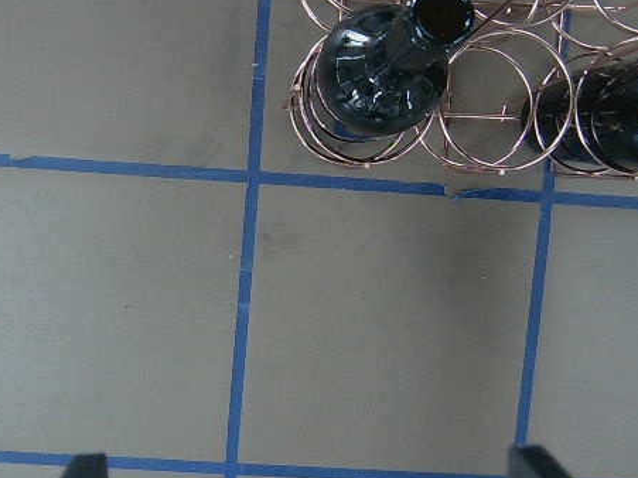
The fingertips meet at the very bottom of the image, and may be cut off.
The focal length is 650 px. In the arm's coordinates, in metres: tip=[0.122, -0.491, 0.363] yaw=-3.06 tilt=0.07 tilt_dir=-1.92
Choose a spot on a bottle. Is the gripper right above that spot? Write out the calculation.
Bottle: pixel (382, 60)
Going straight down, the gripper lands at: (258, 282)
Offset right in the image ~ 0.057 m
Offset up in the image ~ 0.135 m
Image right, in the arm's axes = (cos(yaw), sin(yaw)) = (cos(-3.06), sin(-3.06)) = (-0.997, -0.082)
Image up, in the arm's axes = (-sin(yaw), cos(yaw)) = (0.082, -0.997)
Move = offset right * image right + offset up * image up = 0.057 * (-0.997, -0.082) + 0.135 * (0.082, -0.997) = (-0.046, -0.139) m
Target = tip + move = (0.122, -0.491) + (-0.046, -0.139) = (0.076, -0.630) m
Length of the move = sqrt((-0.046)**2 + (-0.139)**2) = 0.146 m
Lined up (within 0.02 m)? 0.146 >= 0.02, so no
